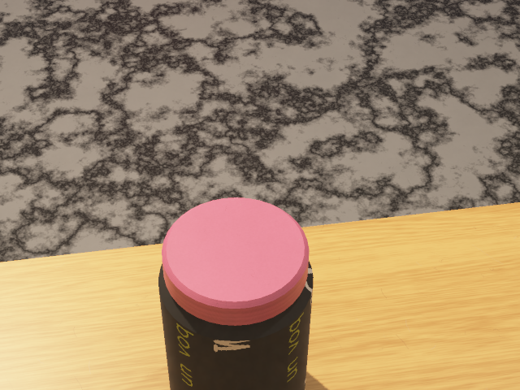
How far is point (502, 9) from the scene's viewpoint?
5.839 feet

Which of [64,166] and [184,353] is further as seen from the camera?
[64,166]

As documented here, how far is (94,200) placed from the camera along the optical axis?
1402 millimetres

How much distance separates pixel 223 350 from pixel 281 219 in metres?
0.06

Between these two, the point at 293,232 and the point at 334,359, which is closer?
the point at 293,232

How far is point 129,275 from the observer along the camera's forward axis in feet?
1.67

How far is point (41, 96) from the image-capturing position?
5.182ft

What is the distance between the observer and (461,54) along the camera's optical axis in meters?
1.68

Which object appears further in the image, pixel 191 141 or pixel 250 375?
pixel 191 141

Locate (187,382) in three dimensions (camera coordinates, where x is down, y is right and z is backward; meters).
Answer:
(0.084, -0.032, -0.404)

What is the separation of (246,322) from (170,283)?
0.115 feet

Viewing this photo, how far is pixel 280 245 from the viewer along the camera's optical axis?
378 millimetres

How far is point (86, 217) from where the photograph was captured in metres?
1.38

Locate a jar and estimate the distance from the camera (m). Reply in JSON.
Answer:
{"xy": [236, 297], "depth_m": 0.359}

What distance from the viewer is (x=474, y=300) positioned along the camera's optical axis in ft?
1.63

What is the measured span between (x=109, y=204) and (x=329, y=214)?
0.34 m

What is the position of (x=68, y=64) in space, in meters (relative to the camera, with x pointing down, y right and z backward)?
(-0.237, -0.348, -1.644)

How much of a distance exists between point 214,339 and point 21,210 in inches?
42.33
